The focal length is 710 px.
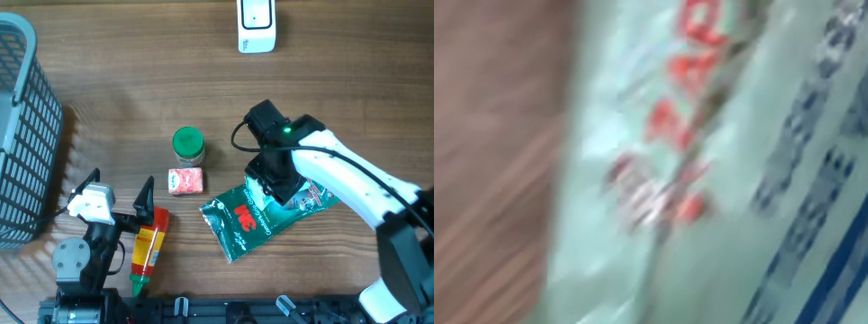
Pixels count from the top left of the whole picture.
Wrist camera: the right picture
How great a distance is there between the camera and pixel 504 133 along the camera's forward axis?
0.427 feet

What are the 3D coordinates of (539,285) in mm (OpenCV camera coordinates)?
(-22, 25, 144)

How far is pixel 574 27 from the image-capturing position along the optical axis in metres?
0.119

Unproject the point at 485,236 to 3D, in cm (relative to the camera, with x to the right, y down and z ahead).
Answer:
(-3.1, 1.5, 14.1)

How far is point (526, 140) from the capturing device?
0.426ft

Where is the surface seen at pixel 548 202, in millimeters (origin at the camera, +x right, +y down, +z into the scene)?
(-18, 8, 134)

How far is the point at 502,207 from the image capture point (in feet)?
0.450

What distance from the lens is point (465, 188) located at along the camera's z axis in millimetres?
137

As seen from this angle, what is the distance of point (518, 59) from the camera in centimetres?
12.4

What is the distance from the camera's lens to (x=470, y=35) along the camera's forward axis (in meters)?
0.124

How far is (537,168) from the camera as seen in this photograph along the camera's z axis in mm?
132

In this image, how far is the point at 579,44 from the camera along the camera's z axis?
11.7 centimetres
